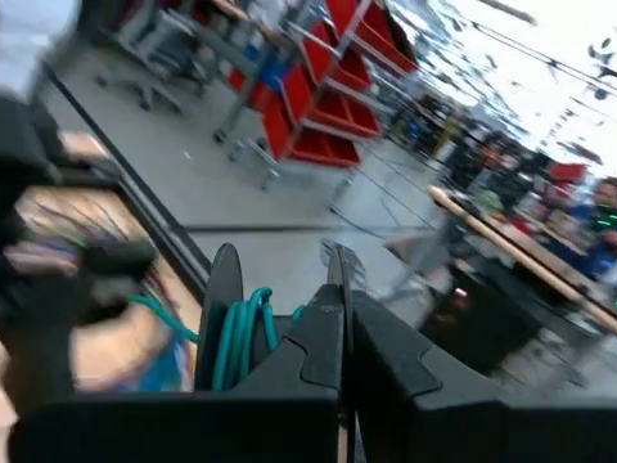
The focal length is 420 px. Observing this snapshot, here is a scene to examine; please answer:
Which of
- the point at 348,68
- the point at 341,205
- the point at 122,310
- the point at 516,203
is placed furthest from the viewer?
the point at 341,205

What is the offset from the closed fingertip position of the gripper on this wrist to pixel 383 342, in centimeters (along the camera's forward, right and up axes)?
(-3.5, 0.4, -0.1)

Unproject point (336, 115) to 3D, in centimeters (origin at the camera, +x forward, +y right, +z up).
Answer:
(324.1, 21.2, 90.3)

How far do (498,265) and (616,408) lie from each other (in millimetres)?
2600

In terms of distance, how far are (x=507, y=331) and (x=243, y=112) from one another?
2606 mm

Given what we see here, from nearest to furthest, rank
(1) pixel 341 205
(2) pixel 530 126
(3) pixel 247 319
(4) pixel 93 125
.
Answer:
(3) pixel 247 319, (4) pixel 93 125, (1) pixel 341 205, (2) pixel 530 126

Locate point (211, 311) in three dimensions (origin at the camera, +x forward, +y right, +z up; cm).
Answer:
(10.9, -2.6, -2.1)

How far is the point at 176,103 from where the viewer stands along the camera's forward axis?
11.574 feet

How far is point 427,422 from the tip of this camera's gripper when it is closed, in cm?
5.6

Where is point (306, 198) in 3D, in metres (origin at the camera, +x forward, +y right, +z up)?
(3.475, -0.019, 0.272)

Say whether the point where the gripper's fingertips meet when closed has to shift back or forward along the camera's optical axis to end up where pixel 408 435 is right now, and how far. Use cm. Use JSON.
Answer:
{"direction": "back", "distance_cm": 4.9}

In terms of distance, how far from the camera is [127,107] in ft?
10.291

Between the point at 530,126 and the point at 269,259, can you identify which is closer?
the point at 269,259

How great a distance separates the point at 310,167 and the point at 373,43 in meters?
1.034

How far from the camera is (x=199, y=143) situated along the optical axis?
3.270m

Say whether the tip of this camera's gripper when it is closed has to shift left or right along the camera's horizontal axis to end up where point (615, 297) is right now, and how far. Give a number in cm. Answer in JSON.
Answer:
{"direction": "right", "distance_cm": 155.2}

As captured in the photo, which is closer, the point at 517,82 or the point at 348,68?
the point at 348,68

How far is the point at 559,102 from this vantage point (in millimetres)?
4491

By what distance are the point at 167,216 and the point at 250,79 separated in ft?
5.234

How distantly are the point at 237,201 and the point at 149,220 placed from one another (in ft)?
7.075

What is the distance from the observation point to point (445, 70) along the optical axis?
5.105 m

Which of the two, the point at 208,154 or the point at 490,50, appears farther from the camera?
the point at 490,50

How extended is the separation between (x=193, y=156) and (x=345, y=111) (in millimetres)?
1234

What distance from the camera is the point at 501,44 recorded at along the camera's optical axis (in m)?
4.755

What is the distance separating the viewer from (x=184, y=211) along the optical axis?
7.563 feet

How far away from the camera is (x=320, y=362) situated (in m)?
0.066

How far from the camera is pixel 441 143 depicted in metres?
5.180
